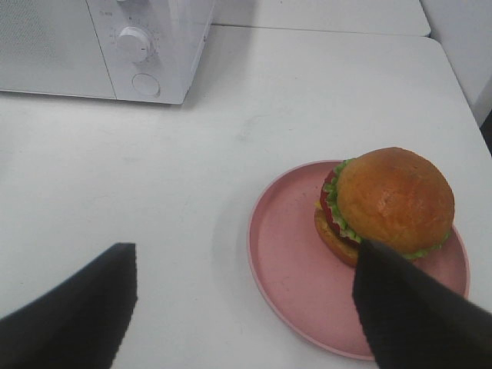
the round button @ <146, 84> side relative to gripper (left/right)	left
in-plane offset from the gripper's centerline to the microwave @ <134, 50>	left by 0.121 meters; up by 0.042 meters
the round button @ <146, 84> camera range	0.502 meters
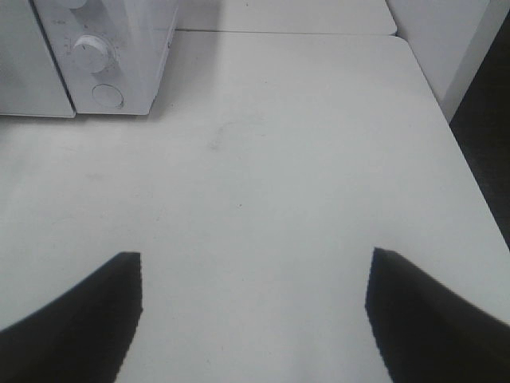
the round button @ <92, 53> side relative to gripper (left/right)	left
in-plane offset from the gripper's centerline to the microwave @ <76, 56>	left by 0.186 meters; up by 0.038 meters
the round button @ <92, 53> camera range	0.434 meters
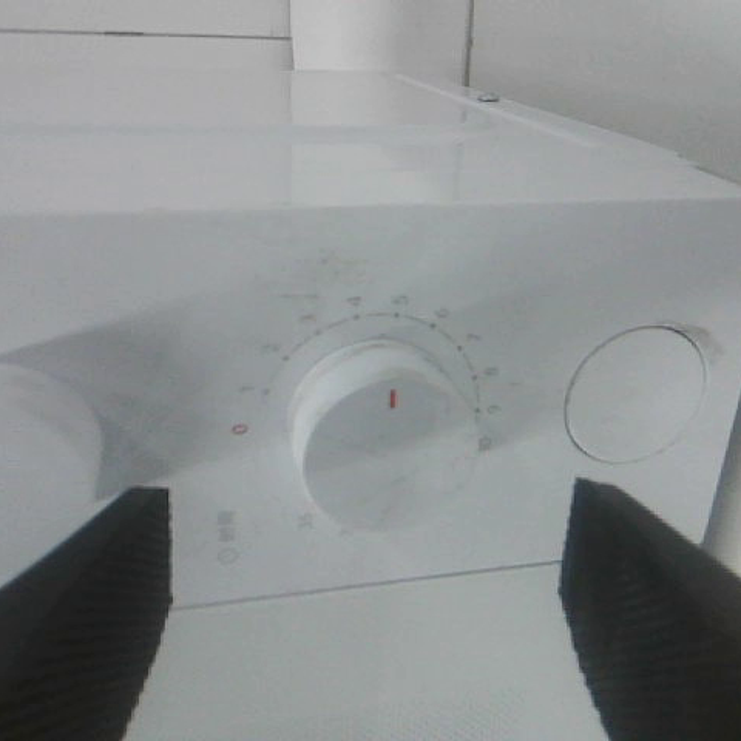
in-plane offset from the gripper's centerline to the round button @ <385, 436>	right by 0.004 meters; up by 0.002 meters
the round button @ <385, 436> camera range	0.150 meters
